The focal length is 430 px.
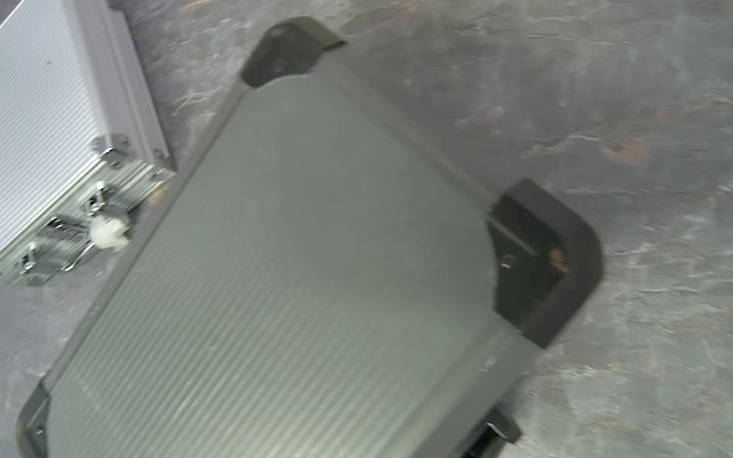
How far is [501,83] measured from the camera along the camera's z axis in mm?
294

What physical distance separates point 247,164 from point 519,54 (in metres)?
0.19

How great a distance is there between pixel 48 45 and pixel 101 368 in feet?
0.97

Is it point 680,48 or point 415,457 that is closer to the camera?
point 415,457

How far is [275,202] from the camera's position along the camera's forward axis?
8.87 inches

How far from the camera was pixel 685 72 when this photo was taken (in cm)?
25.4

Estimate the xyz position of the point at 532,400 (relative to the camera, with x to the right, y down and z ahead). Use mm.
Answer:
(100, 97, 251)

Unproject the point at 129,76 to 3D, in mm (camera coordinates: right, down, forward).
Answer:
(-219, -130, 408)

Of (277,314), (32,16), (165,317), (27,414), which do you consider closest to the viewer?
(277,314)

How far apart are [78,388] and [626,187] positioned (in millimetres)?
351

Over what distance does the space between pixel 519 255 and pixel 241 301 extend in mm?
139

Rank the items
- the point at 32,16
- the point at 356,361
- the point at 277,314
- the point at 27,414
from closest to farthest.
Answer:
the point at 356,361
the point at 277,314
the point at 27,414
the point at 32,16

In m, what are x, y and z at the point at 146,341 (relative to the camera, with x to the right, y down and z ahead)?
(-0.128, 0.062, 0.245)

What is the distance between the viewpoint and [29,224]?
14.45 inches

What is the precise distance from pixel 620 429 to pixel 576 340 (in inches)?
1.97

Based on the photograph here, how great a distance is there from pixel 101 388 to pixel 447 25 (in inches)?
12.51

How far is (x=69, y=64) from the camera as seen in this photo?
379mm

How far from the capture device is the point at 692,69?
0.831ft

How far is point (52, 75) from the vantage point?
387 millimetres

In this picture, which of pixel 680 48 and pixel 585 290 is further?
pixel 680 48

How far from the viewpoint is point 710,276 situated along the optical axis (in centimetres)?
23.1

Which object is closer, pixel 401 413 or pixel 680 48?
pixel 401 413

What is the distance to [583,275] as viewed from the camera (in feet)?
0.55
